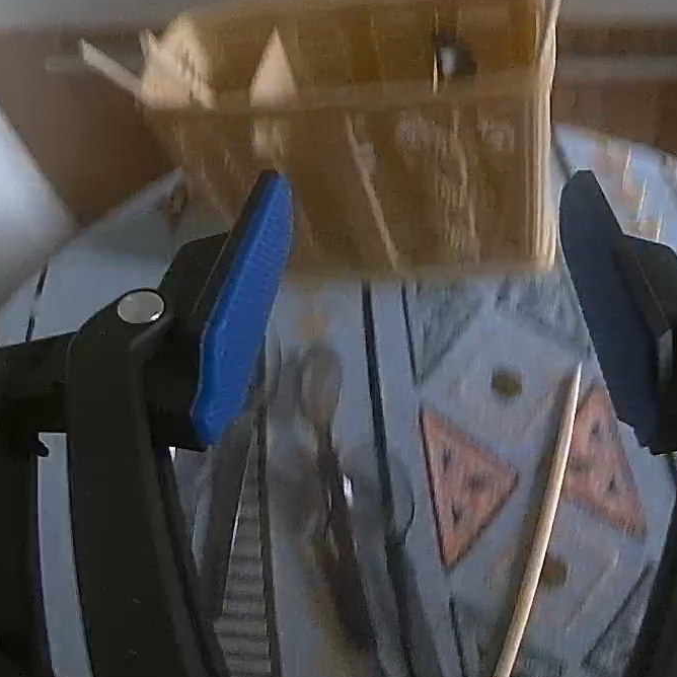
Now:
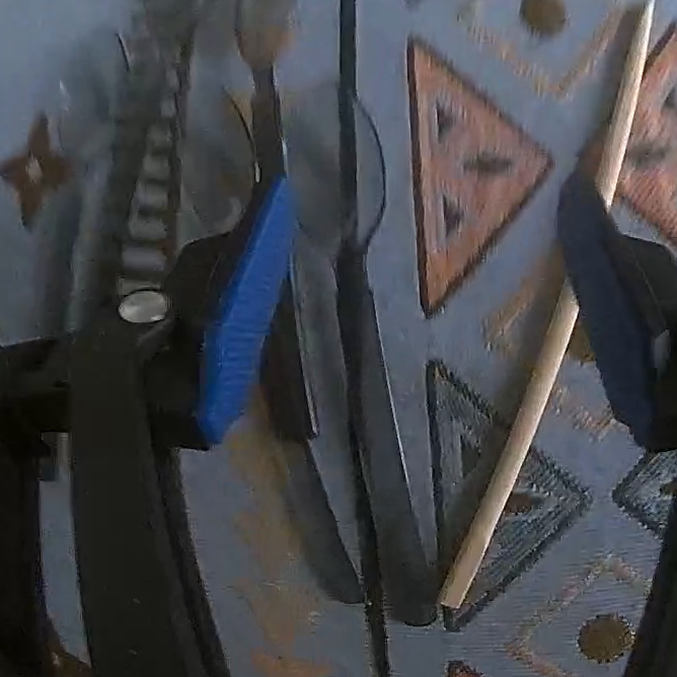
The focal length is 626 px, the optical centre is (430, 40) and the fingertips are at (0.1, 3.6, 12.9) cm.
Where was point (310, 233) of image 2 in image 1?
[364, 528]
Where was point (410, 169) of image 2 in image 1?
[428, 489]
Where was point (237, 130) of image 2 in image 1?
[308, 471]
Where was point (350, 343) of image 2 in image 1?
[398, 591]
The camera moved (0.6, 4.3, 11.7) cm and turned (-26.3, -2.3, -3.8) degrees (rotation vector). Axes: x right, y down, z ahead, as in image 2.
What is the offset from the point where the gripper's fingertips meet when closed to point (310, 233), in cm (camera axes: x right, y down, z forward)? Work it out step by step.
Same point in image 1: (364, 528)
Lens distortion: too large to triangulate
Depth ≈ 18.0 cm
Right of the camera ≈ -3.6 cm
Down from the camera ≈ 5.8 cm
From the fingertips = (right, down, depth) - fingertips = (-3.6, 5.8, 18.0) - (0.1, 3.6, 12.9) = (-3.7, 2.2, 5.1) cm
Between the fingers? no
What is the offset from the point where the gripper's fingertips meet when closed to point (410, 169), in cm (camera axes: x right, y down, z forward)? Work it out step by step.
Same point in image 1: (428, 489)
Lens distortion: too large to triangulate
Depth ≈ 18.5 cm
Right of the camera = (x - centre x) · depth / focal length = (410 - 430) · 18.5 / 626 = -0.6 cm
Down from the camera = (y - centre y) · depth / focal length = (169 - 40) · 18.5 / 626 = 3.8 cm
From the fingertips = (right, down, depth) - fingertips = (-0.6, 3.8, 18.5) - (0.1, 3.6, 12.9) = (-0.7, 0.2, 5.6) cm
Between the fingers? no
